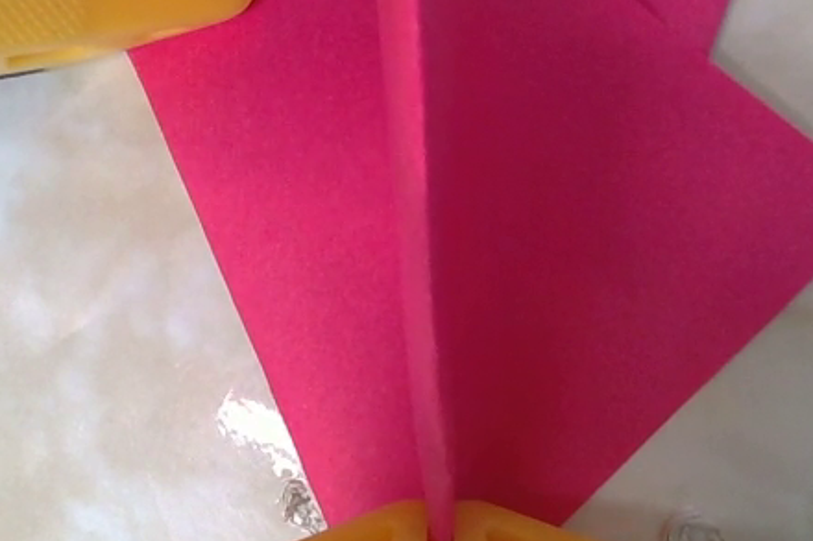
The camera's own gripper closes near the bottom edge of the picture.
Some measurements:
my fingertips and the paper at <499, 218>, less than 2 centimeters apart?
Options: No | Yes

No

